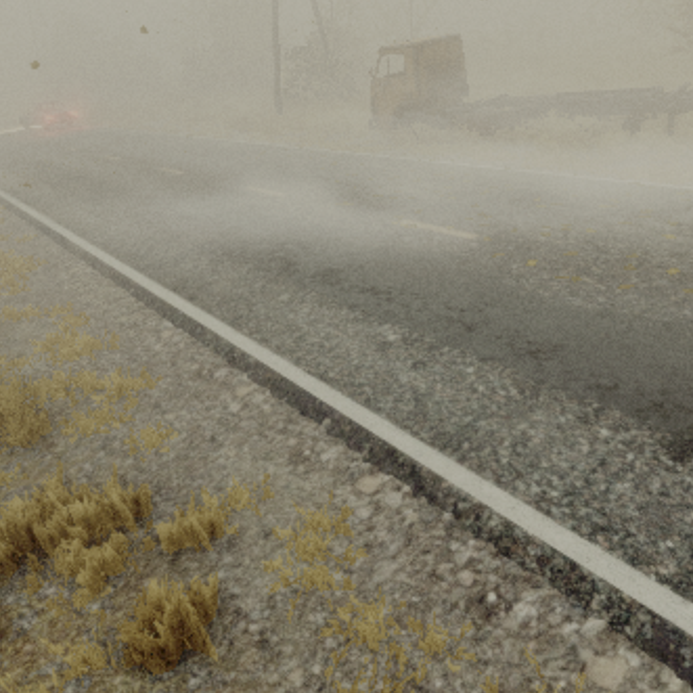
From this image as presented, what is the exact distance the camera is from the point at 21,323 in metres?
9.34

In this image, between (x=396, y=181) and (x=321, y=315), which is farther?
(x=396, y=181)

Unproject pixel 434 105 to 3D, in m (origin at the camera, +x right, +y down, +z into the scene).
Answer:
(2.31, -6.44, 17.05)

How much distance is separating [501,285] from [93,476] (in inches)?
182

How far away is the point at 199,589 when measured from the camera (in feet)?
13.8

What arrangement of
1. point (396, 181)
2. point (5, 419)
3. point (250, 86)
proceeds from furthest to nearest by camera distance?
point (250, 86), point (396, 181), point (5, 419)

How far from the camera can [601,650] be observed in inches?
153

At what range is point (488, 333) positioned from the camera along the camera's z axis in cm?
667

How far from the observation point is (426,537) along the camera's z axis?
474 centimetres

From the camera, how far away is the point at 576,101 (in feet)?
49.8

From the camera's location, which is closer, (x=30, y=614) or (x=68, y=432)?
(x=30, y=614)

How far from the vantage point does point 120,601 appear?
4616 mm

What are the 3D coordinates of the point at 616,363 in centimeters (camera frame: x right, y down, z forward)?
(228, 9, 587)

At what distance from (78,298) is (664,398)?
8.01 m

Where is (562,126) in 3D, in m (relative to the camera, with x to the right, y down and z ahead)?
(5.07, -5.26, 15.37)

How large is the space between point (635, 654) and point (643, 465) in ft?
4.39

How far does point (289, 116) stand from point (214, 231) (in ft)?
45.6

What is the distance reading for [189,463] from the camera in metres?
5.86

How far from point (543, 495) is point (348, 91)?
987 inches

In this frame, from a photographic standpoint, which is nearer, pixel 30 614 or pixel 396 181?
pixel 30 614

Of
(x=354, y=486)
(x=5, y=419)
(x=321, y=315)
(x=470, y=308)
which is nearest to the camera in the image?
(x=354, y=486)

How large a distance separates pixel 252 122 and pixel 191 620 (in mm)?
24070

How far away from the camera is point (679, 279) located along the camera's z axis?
7071mm
